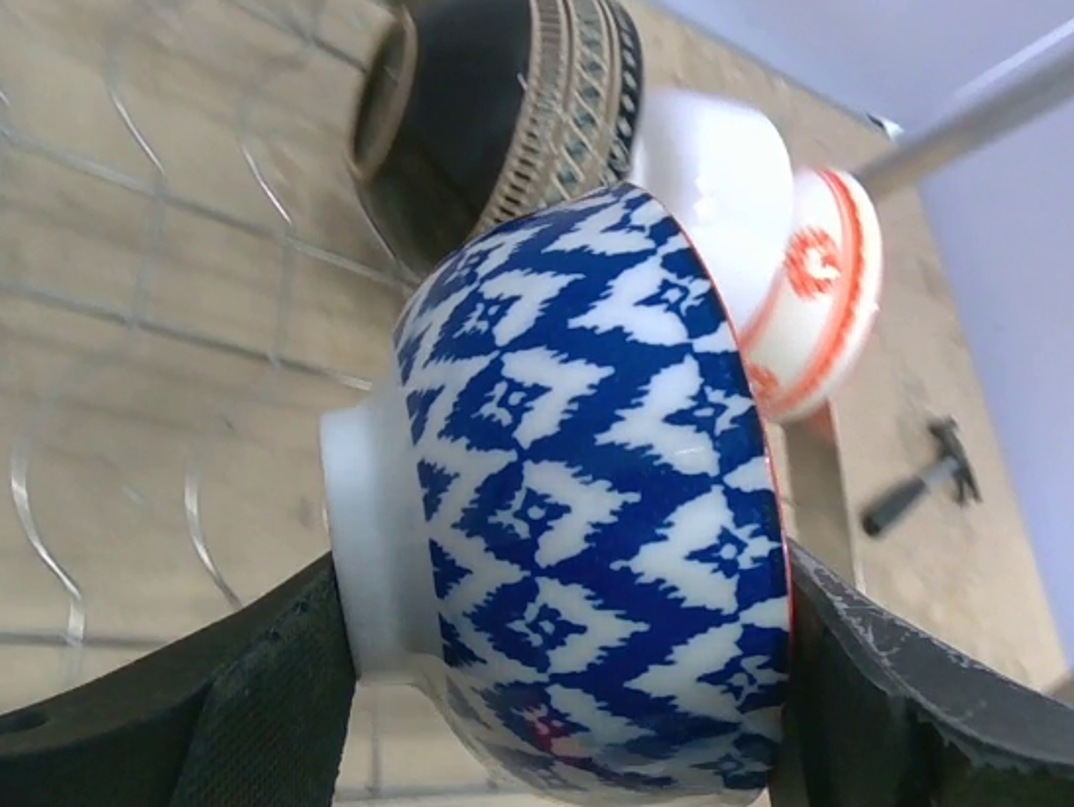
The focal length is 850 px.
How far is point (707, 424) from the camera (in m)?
0.108
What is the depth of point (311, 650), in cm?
10.7
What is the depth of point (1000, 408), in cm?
76.4
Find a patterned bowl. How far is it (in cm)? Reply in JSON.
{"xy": [553, 477], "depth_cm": 10.8}
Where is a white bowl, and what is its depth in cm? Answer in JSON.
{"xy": [709, 150], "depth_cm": 29.0}
